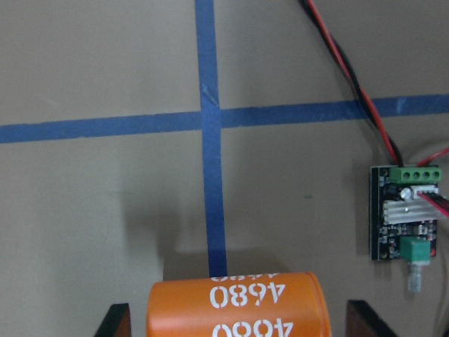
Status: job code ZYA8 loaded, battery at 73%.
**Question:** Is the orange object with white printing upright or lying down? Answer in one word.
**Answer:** Lying

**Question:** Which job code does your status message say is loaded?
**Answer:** The loaded job code is ZYA8.

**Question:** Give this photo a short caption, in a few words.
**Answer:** Orange cylinder and wired circuit board

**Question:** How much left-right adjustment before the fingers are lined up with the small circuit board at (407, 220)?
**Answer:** 8.9 centimetres right

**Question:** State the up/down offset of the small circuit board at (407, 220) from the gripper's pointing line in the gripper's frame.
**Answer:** 3.6 centimetres up

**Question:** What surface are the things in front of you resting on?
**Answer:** They are on a flat, plain grey surface marked with crossing lines of blue tape.

